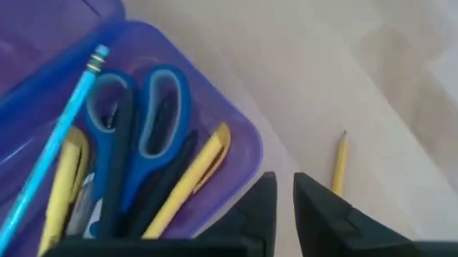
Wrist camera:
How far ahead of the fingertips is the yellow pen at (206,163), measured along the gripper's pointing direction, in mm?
71

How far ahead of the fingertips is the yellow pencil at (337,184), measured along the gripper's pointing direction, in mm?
82

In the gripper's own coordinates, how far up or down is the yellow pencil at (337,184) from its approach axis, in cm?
down by 4.0

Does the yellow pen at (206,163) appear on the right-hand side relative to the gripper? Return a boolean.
false

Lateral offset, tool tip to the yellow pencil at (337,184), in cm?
right by 4.6

